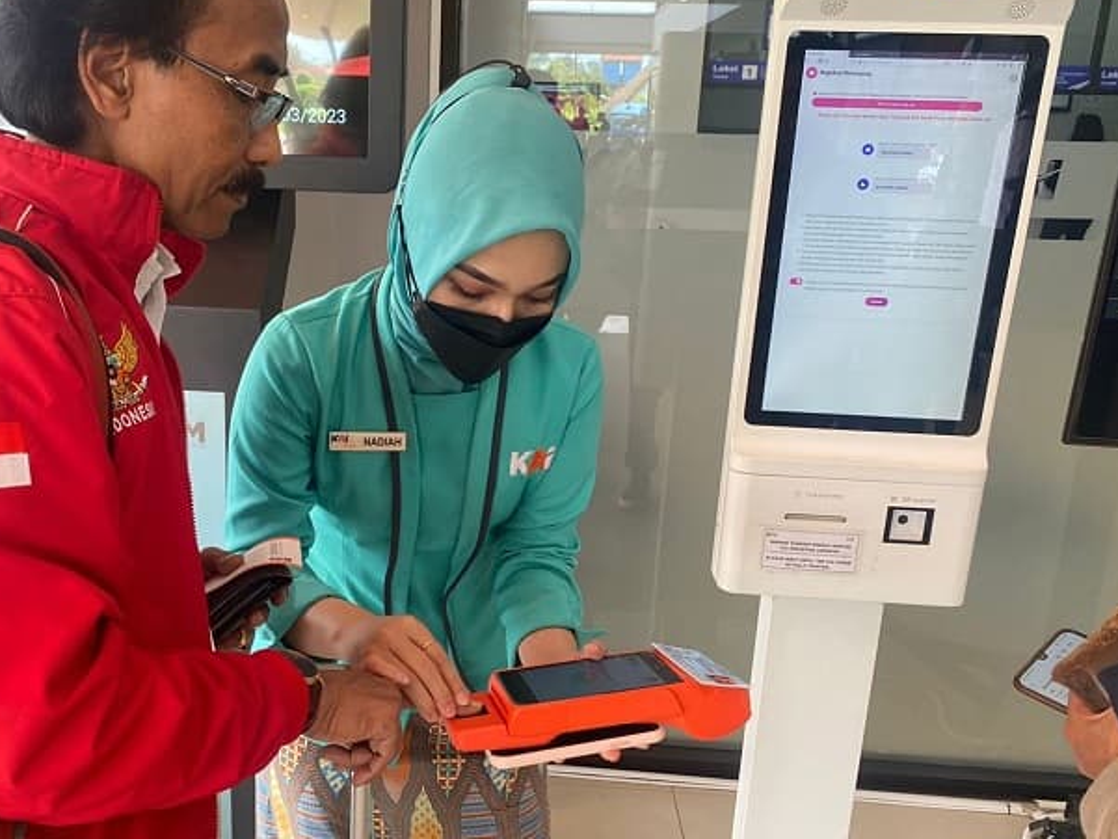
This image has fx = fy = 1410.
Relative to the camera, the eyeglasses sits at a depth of 1.13 meters.
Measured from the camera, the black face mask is 1.49 meters away.
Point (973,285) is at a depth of 1.25 meters.
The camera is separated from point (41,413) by 0.95 meters.
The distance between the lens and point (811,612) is 1.38 meters.
